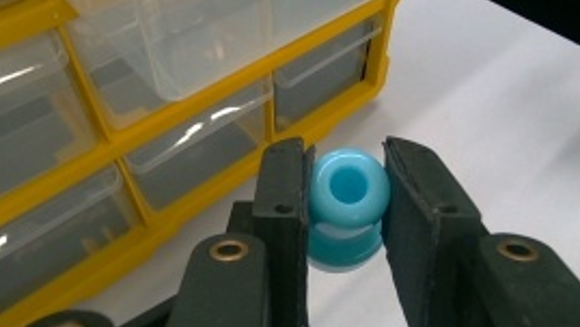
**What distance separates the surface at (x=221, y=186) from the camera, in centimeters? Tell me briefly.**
In this image, the depth of the surface at (x=221, y=186) is roughly 37.3 cm.

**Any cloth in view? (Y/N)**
N

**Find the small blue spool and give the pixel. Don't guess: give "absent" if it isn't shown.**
(x=350, y=209)

